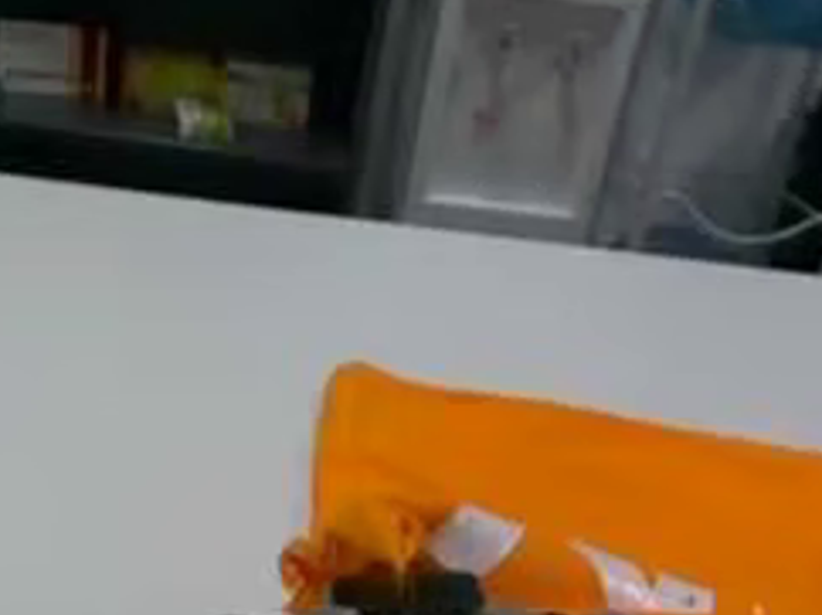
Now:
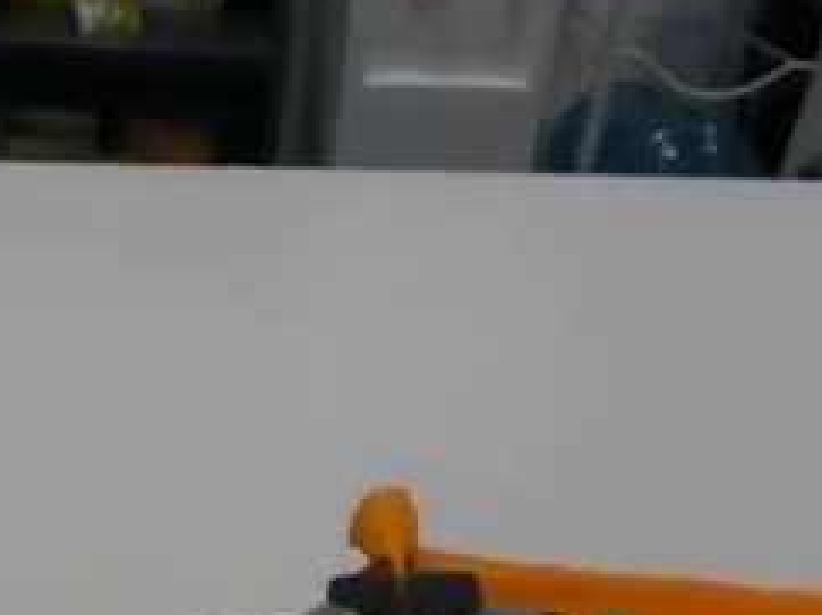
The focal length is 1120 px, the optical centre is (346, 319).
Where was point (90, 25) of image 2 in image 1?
[188, 130]
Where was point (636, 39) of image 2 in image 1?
[677, 184]
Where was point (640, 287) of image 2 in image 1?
[619, 325]
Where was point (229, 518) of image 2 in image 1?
[303, 422]
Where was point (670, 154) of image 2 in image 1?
hidden
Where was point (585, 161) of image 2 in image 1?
hidden
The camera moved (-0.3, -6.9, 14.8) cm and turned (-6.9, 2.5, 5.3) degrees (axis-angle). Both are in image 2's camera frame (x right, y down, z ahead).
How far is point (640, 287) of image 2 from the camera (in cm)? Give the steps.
Match in image 1: (619, 325)
Lens distortion: small
Without the rotation = (619, 325) rotated by (6.9, -2.5, -5.3) degrees = (563, 167)
Disparity in y = 167 − 287 = -120 px
Pixels from centre = 167 − 319 = -152 px
Depth = (focal length × move down − pixels from centre × move ahead) ÷ disparity = (1120 × (-6.9) − (-152) × 14.8) ÷ (-120) = (-7728 − (-2249.6)) ÷ (-120) = -5478.4 ÷ (-120) = 45.7 cm
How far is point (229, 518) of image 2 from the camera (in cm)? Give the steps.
Match in image 1: (303, 422)
Lens distortion: small
Without the rotation = (303, 422) rotated by (6.9, -2.5, -5.3) degrees = (258, 293)
Disparity in y = 293 − 518 = -225 px
Pixels from centre = 293 − 319 = -26 px
Depth = (focal length × move down − pixels from centre × move ahead) ÷ disparity = (1120 × (-6.9) − (-26) × 14.8) ÷ (-225) = (-7728 − (-384.8)) ÷ (-225) = -7343.2 ÷ (-225) = 32.6 cm
